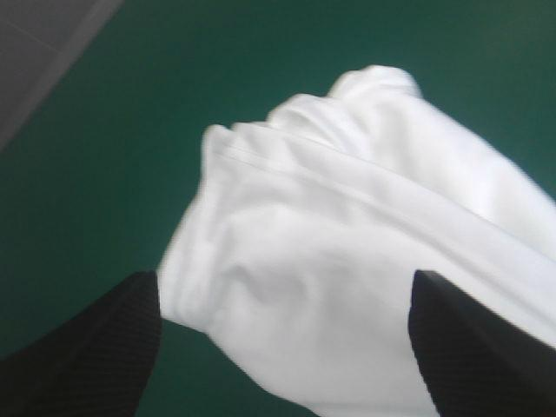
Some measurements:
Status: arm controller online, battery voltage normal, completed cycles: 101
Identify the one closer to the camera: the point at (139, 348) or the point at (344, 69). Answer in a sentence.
Of the point at (139, 348) and the point at (344, 69), the camera is closer to the point at (139, 348).
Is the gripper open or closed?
It is open
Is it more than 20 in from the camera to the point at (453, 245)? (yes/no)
No.
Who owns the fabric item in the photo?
The photo can't show who owns it, so I can't tell.
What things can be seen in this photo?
There is a white piece of fabric on a dark green surface, a grey strip in one corner, and two dark gripper fingers.
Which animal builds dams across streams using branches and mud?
The beaver
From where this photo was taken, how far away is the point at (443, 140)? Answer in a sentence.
The distance between the lens and the point at (443, 140) is 9.9 in.
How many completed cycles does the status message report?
101 cycles
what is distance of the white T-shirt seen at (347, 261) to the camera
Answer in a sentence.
From the viewpoint of this photo, the white T-shirt seen at (347, 261) is 10.0 in away.
